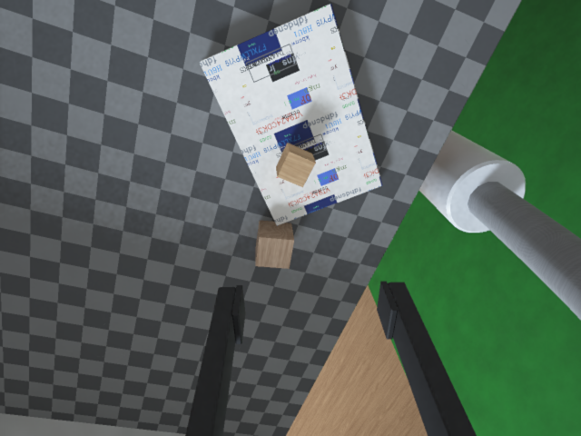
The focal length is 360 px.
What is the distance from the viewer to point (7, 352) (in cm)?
47.3

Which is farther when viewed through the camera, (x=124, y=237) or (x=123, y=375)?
(x=123, y=375)

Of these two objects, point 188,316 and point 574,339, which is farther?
point 574,339

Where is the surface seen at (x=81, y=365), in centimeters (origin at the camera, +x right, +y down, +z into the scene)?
(-29.2, 20.6, 49.5)

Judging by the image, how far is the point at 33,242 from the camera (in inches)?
15.70

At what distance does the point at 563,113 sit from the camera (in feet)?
2.162

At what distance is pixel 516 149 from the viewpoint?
74.4cm

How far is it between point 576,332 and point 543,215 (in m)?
0.357

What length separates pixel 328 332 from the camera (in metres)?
0.503

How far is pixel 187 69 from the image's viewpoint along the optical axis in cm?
32.8

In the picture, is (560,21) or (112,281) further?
(560,21)

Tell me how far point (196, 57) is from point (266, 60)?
65 mm

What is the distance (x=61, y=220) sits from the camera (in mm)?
389

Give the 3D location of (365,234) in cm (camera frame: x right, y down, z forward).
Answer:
(9.1, 2.0, 43.0)

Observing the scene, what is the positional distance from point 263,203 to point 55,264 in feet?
0.835

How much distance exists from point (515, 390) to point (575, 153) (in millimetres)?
423

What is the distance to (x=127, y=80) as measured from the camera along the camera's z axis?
0.328 m
